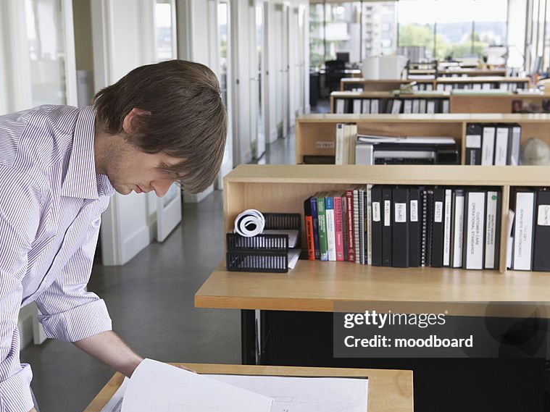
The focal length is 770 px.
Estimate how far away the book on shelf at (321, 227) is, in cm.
304.1
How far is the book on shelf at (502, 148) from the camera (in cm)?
500.8
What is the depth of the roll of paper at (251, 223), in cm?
297.3
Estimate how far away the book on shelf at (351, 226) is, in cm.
302.1
